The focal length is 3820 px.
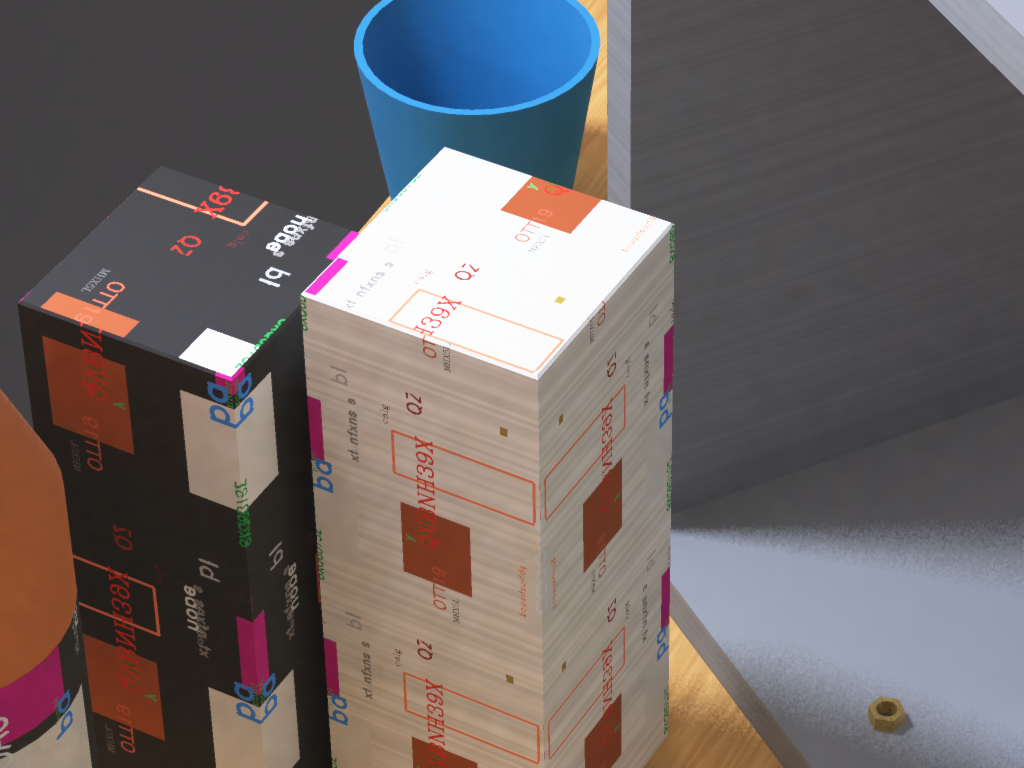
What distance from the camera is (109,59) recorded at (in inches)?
114.00

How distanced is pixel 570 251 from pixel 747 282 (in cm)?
15.5

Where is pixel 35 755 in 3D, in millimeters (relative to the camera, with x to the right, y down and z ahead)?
(-124, 96, 992)

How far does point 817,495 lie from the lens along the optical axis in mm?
1222

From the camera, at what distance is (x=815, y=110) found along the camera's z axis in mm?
1139

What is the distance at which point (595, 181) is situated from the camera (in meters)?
1.376

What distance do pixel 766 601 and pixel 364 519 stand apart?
179 mm

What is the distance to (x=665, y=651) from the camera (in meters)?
1.136

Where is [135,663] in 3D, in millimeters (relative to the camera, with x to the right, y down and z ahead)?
(-110, 81, 1112)

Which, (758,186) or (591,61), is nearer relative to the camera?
(758,186)

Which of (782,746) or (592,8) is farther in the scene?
(592,8)

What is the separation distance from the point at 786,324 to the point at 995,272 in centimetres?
7.6

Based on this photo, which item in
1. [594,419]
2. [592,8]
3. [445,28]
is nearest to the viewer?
[594,419]

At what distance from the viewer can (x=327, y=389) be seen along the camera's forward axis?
103.1 cm

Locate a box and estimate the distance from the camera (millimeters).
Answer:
(189,473), 1047 millimeters

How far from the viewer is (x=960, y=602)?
118.3 cm

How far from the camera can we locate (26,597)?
0.960 m

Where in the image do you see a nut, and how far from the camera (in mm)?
(888, 708), 1146 mm

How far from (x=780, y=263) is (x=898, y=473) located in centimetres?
9.8
